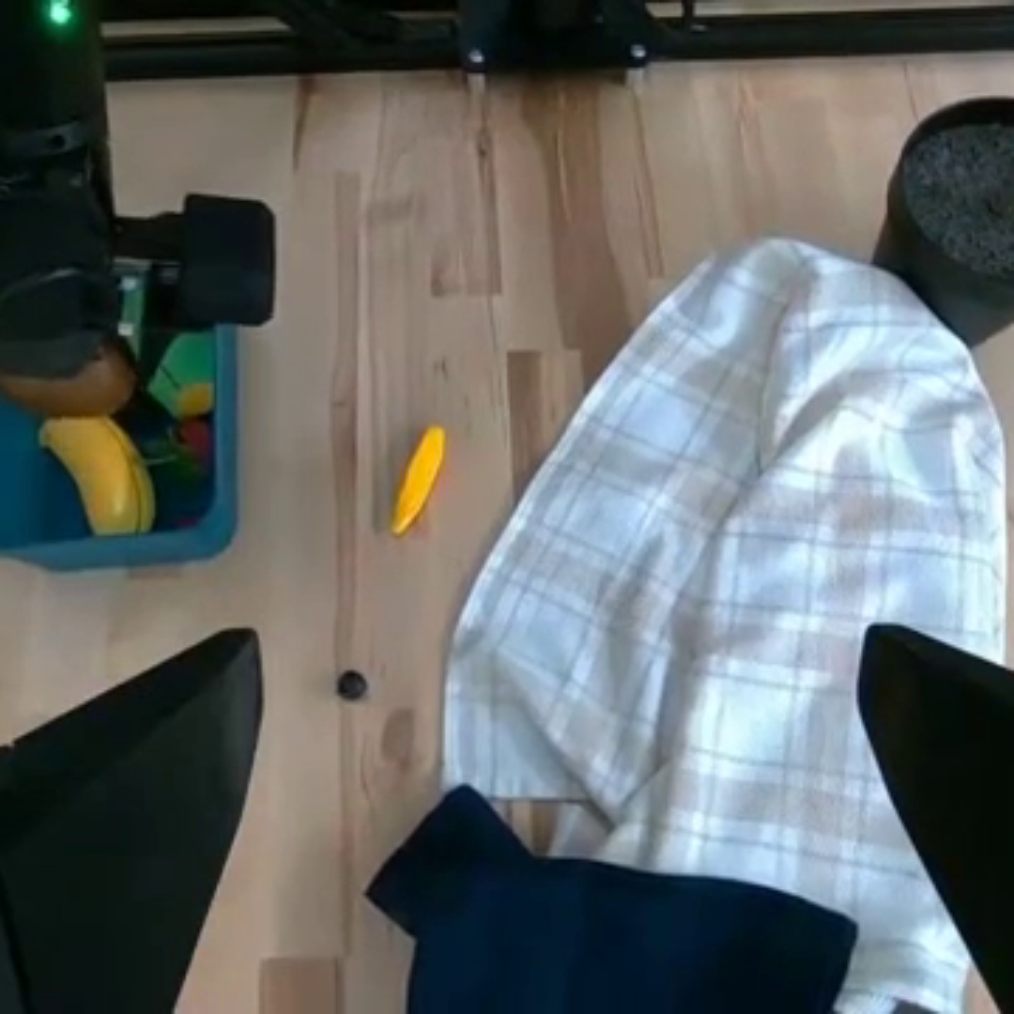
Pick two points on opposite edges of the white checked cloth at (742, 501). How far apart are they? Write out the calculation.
True size ≈ 33.0 cm
Opposite edges: (701, 871), (772, 241)
Apparent size = sqrt((772 - 701)^2 + (871 - 241)^2) = 634 px
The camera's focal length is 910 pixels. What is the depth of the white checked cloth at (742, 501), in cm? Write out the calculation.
Depth = focal length * true size / apparent size = 910 * 33.0 / 634 = 47.4 cm
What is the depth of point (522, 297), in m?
0.559
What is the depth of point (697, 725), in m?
0.449
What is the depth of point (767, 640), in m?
0.465
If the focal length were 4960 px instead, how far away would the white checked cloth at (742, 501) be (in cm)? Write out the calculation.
Depth = focal length * true size / apparent size = 4960 * 33.0 / 634 = 258.2 cm
